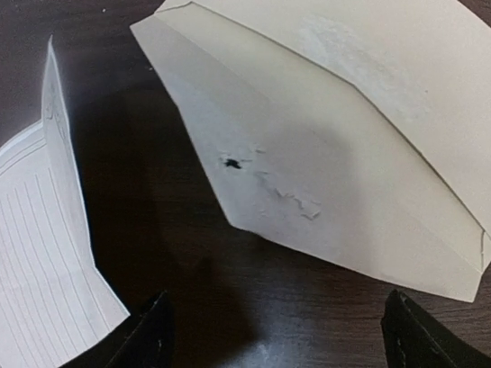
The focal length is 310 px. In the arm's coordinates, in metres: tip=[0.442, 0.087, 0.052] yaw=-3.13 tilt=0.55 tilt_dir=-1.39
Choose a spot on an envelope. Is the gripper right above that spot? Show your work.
Envelope: at (372, 133)
Spot straight below the gripper: (287, 280)
Offset right in the image ≈ 0.041 m
Offset up in the image ≈ 0.066 m
Image right, in the arm's axes = (cos(yaw), sin(yaw)) = (cos(-3.13), sin(-3.13)) = (-1.000, -0.012)
Image up, in the arm's axes = (-sin(yaw), cos(yaw)) = (0.012, -1.000)
Move = offset right × image right + offset up × image up = 0.041 × (-1.000, -0.012) + 0.066 × (0.012, -1.000) = (-0.040, -0.066) m
Goal = tip + move = (0.442, 0.087) + (-0.040, -0.066) = (0.402, 0.021) m
Length of the move = √((-0.040)² + (-0.066)²) = 0.077 m
Lined up (within 0.02 m)? 0.077 ≥ 0.02, so no
